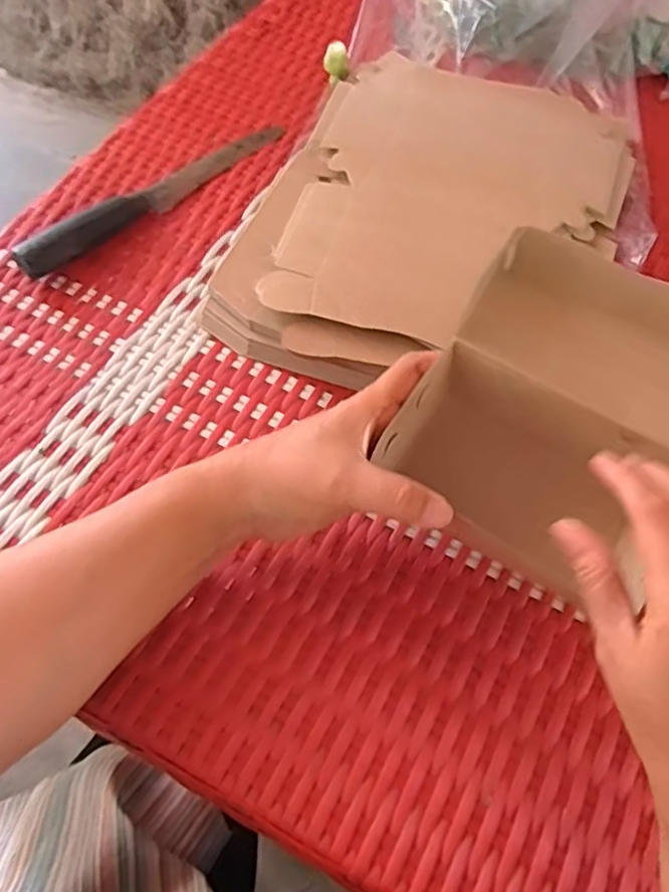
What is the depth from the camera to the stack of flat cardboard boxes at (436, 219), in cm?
49.9
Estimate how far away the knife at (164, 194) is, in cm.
51.4
